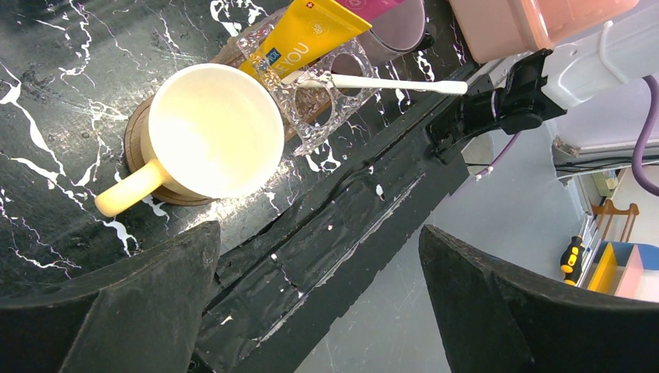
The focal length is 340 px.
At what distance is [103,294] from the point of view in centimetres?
7.2

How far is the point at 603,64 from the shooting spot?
349 mm

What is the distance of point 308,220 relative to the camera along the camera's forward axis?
38.9cm

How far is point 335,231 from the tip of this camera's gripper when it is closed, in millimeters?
257

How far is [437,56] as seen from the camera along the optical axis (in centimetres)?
52.0

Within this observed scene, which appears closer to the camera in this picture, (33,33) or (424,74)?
(33,33)

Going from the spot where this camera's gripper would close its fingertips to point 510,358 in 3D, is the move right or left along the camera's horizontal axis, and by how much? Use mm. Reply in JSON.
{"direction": "right", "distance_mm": 47}

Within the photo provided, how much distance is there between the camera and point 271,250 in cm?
36.2

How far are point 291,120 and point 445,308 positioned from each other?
176 mm

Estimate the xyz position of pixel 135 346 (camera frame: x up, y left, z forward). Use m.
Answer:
(-0.039, 0.047, 0.083)

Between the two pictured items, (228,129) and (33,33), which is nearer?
(228,129)

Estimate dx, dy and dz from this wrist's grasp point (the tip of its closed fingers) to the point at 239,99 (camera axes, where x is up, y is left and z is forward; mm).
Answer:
(76, 51, 65)

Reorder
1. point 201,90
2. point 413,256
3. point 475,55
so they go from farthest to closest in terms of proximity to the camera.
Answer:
point 475,55 > point 413,256 > point 201,90

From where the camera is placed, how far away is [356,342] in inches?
16.28

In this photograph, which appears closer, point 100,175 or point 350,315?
point 100,175

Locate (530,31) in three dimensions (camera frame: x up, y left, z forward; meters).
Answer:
(0.222, -0.291, 0.466)

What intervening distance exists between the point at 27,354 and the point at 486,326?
99 millimetres

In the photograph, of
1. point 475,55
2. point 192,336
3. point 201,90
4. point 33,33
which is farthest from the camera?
point 475,55

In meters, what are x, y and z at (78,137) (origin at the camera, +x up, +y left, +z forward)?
(0.041, 0.195, 0.264)

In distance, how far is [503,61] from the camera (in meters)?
0.616

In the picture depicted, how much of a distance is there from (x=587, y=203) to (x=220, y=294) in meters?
0.907

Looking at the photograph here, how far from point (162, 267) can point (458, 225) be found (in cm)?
51.2

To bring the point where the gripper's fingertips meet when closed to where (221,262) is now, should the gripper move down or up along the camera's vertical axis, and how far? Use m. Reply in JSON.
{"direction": "down", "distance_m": 0.053}

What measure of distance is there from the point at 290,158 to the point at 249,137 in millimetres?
151

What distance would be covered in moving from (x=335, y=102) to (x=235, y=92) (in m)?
0.092

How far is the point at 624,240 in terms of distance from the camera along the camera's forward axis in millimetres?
2430

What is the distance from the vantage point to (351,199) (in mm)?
420
